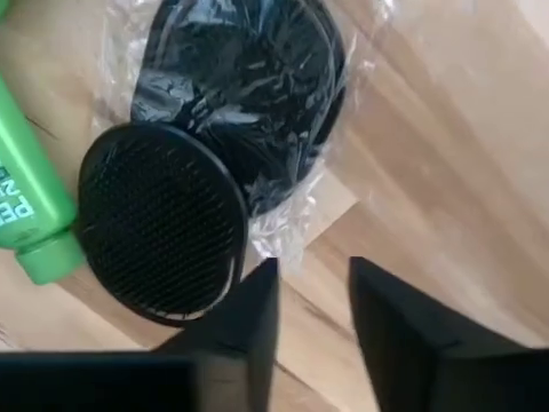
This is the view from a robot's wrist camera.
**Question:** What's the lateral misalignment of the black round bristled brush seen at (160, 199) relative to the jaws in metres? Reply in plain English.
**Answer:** Maybe 0.057 m to the left.

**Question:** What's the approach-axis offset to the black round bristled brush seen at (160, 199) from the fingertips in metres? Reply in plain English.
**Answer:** The black round bristled brush seen at (160, 199): 0.036 m.

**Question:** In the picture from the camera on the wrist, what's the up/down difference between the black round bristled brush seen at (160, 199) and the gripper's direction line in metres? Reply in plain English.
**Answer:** Just 0.009 m up.

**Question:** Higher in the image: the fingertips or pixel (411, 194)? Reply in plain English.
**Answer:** In the image, pixel (411, 194) appears higher than the fingertips.

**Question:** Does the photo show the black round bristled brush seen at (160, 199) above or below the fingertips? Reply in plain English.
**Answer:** The black round bristled brush seen at (160, 199) appears above the fingertips in the photo.

